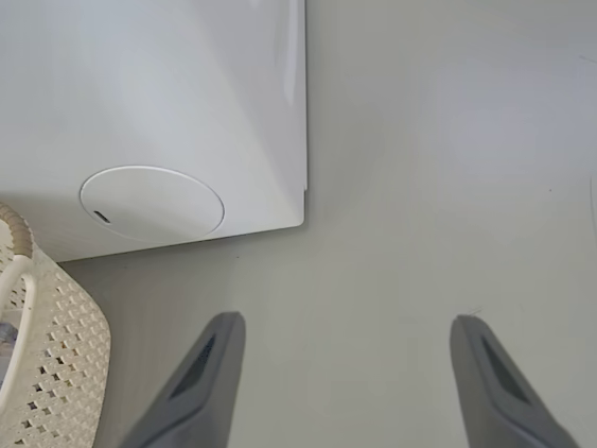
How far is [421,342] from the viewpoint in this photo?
389 mm

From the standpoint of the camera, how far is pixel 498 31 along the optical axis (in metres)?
0.531

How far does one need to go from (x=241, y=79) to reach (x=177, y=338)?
233 mm

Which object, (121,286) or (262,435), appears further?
(121,286)

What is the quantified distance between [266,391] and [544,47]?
1.359 ft

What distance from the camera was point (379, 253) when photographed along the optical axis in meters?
0.437

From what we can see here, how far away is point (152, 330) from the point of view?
17.99 inches

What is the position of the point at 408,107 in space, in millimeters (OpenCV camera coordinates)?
(107, -113, 510)

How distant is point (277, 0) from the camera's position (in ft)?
1.512

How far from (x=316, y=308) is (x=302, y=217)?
0.250 feet

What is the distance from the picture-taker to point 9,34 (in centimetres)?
27.5

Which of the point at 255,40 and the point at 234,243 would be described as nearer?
the point at 255,40

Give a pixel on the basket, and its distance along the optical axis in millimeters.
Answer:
(67, 361), 380 millimeters

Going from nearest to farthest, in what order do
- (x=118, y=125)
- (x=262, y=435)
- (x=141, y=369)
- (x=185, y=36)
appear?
(x=185, y=36) → (x=118, y=125) → (x=262, y=435) → (x=141, y=369)

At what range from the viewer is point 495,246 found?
16.22 inches

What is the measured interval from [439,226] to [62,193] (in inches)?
11.64

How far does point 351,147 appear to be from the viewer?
502 millimetres

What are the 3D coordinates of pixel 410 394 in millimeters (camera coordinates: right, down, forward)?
(81, 123, 372)
